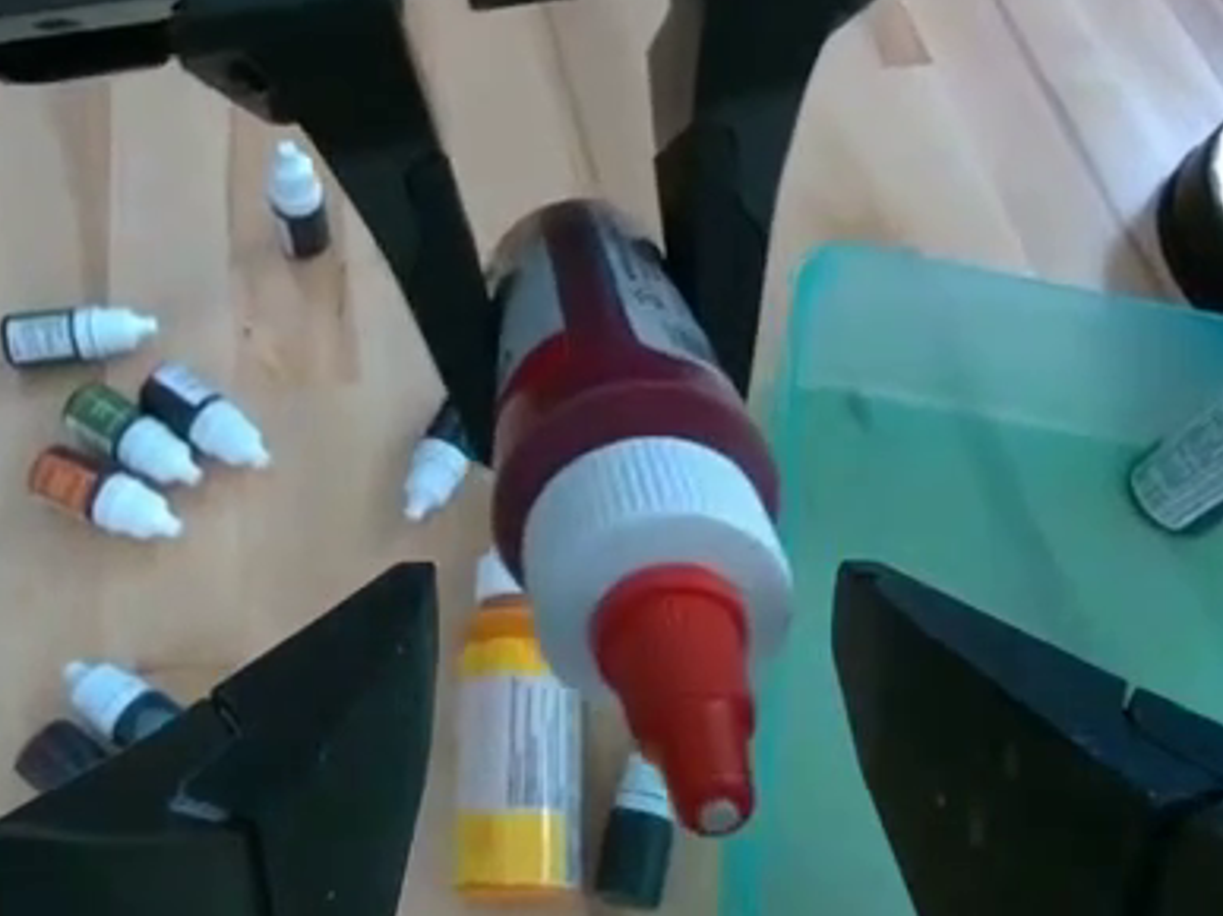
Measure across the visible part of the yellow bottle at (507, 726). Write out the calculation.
Real span ≈ 3.4 cm
Edge pixels: (456, 726), (579, 726)
Span in pixels = 579 − 456 = 123 px
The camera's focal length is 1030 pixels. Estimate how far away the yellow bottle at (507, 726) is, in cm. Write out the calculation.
Distance = focal length × real span / span in pixels = 1030 × 3.4 / 123 = 28.5 cm
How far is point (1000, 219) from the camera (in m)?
0.416
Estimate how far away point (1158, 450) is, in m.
0.343
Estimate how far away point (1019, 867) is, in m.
0.078
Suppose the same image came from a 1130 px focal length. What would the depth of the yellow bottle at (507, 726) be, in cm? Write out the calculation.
Distance = focal length × real span / span in pixels = 1130 × 3.4 / 123 = 31.2 cm
